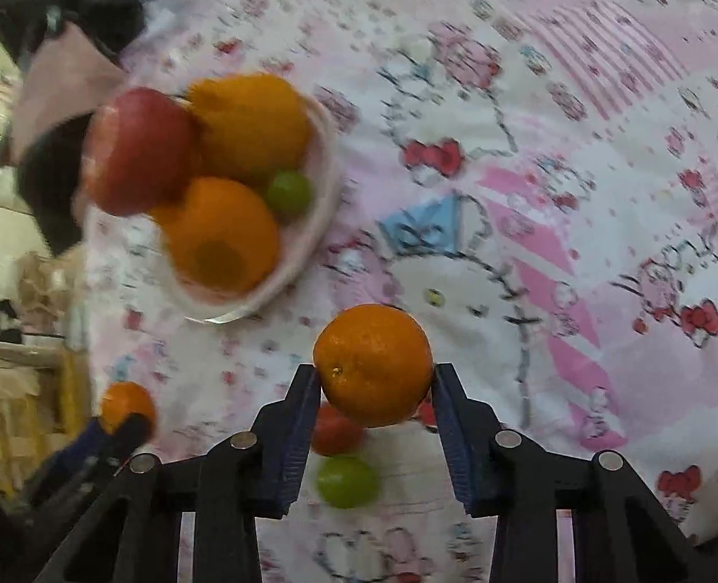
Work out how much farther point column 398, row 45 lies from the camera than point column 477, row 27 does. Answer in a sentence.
The offset in depth of point column 398, row 45 relative to point column 477, row 27 is 3.9 centimetres.
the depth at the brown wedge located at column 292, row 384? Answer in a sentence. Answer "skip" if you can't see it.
skip
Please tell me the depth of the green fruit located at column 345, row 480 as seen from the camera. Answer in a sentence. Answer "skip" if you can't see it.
Relative to the camera, the green fruit located at column 345, row 480 sits at a depth of 17.1 centimetres.
